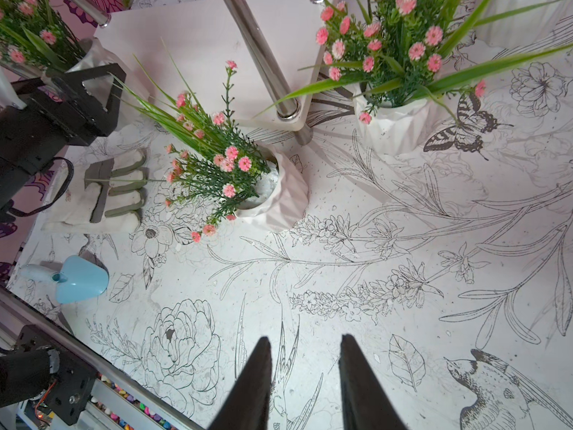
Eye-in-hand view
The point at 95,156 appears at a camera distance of 54 cm.
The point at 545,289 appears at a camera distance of 22 cm.
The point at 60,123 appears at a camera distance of 30 cm.
